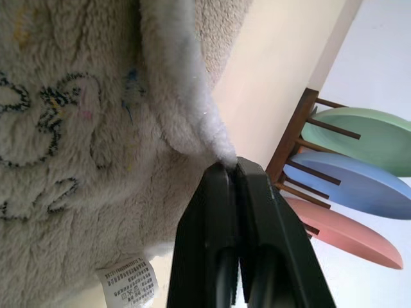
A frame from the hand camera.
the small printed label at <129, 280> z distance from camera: 9.9 centimeters
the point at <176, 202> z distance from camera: 11.0 centimeters
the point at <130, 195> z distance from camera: 8.8 centimeters
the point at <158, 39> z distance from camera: 6.5 centimeters
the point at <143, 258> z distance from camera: 10.6 centimeters
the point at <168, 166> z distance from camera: 9.5 centimeters
